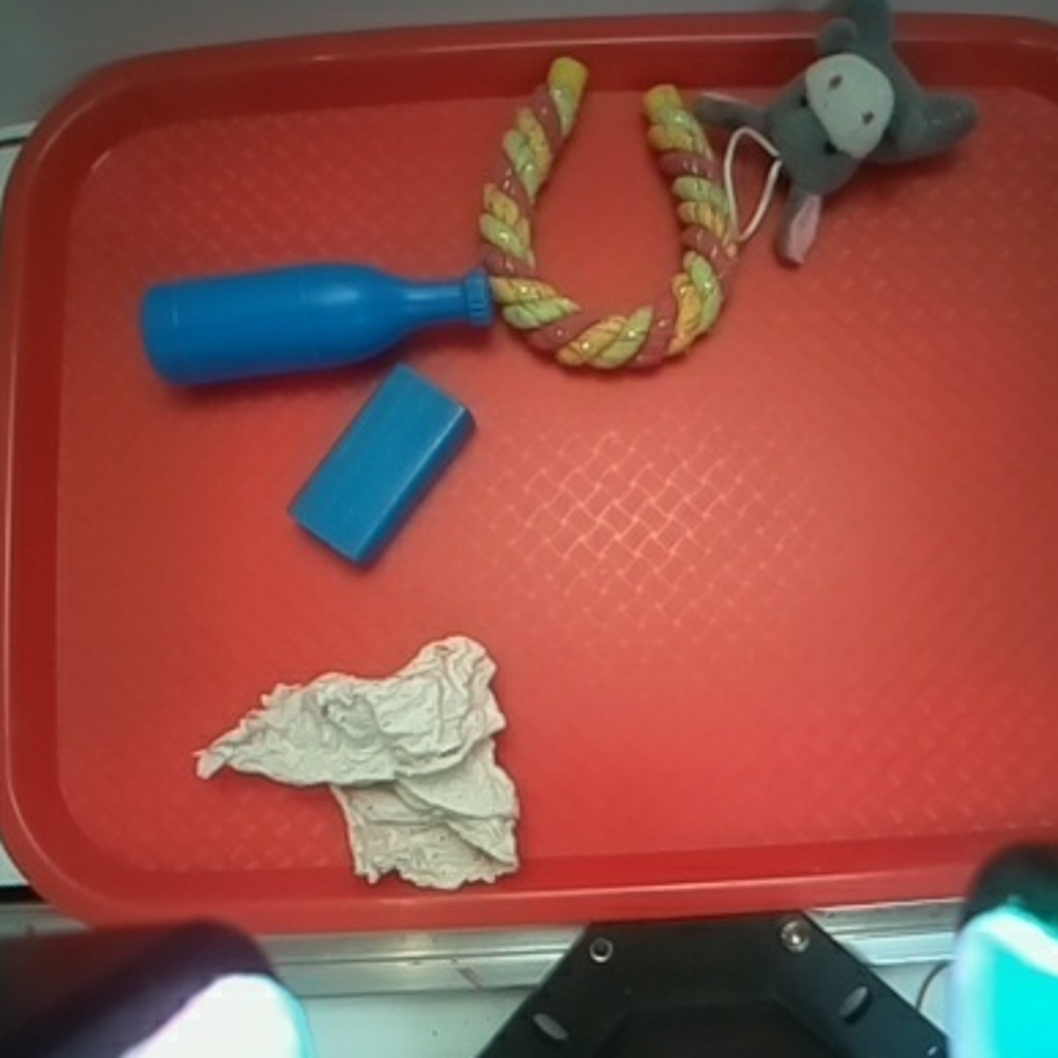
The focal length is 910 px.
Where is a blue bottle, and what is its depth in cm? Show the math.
Position in the image: (299, 315)
Opposite edges: (142, 338), (489, 296)
Size in the image = sqrt((489 - 142)^2 + (338 - 296)^2) = 350 px
Physical size: about 10.4 cm
Distance = focal length * physical size / size in the image = 910 * 10.4 / 350 = 27.0 cm
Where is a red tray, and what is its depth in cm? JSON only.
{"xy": [955, 594], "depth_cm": 27.7}
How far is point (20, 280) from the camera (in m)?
0.27
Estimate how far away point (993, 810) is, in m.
0.27
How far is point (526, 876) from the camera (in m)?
0.26
